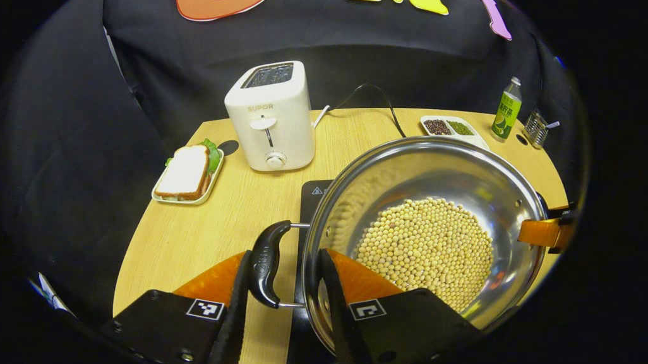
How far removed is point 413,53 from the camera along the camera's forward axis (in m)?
0.40

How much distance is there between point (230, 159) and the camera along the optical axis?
0.35 m

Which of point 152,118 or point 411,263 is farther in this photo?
point 152,118

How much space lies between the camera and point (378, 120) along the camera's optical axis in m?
0.43

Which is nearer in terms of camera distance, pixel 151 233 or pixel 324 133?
pixel 151 233

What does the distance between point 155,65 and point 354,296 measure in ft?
2.16

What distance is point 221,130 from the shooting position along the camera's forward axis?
42.6 centimetres

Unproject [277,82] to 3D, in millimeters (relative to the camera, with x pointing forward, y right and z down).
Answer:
(243, -60, -156)

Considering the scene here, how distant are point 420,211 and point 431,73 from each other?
49.1 cm

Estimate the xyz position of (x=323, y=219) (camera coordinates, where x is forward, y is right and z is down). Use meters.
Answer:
(0.144, 0.000, 0.031)

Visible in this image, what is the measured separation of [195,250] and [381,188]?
259 millimetres

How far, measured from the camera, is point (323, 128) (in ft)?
1.37

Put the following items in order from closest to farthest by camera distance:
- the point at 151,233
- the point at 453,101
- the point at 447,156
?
the point at 447,156
the point at 151,233
the point at 453,101

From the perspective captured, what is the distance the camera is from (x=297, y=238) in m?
0.24

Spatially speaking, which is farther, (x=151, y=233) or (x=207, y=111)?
(x=207, y=111)

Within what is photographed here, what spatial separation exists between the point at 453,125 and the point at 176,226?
60.0 cm

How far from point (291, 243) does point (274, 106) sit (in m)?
0.19

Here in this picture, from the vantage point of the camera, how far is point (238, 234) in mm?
250

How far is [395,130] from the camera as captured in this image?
0.41 meters

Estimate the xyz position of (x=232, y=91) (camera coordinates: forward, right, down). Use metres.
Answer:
(0.234, -0.124, -0.143)

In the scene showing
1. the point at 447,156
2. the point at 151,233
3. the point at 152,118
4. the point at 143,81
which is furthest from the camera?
the point at 152,118

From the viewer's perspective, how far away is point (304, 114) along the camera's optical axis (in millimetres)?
259

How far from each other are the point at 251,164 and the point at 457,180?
1.011 feet
